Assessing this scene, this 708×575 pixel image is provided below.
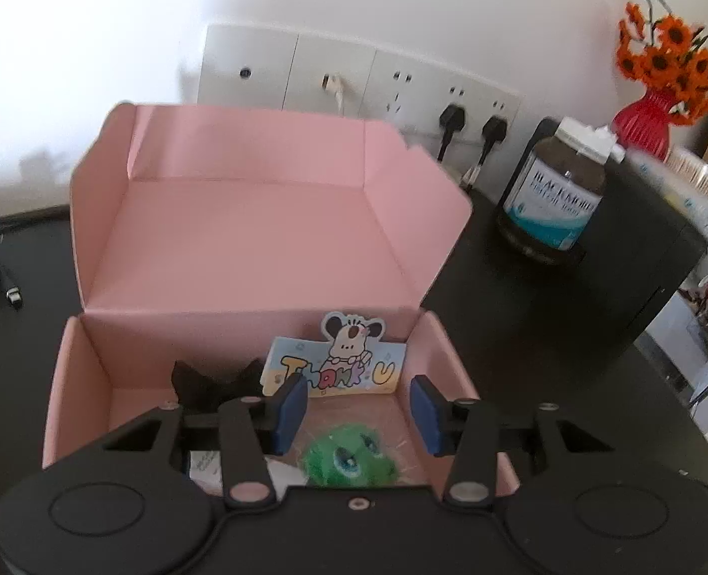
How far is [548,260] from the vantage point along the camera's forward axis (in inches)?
15.32

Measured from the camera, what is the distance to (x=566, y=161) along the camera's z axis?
0.335 m

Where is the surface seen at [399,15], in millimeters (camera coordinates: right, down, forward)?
(46, -284, 313)

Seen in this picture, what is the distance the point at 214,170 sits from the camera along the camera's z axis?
0.229 metres

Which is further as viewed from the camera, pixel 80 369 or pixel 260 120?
pixel 260 120

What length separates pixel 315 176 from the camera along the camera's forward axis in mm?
253

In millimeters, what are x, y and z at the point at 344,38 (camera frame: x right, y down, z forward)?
(-10, -245, 311)

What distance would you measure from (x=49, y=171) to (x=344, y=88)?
307mm

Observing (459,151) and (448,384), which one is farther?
(459,151)

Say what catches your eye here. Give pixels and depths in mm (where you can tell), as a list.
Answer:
- cartoon thank-you card (338, 362): 188 mm
- open pink cardboard box (82, 368): 128 mm
- fuzzy green toy (349, 460)

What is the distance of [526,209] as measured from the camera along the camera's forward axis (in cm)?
37.7

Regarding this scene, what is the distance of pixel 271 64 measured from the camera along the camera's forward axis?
297 mm

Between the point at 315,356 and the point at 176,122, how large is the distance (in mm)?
177

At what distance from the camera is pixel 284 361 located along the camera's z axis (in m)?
0.171

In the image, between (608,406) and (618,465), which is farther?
(608,406)

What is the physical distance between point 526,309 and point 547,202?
12.3cm

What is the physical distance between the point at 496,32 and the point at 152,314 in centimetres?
47.7

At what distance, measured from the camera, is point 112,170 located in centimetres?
16.4
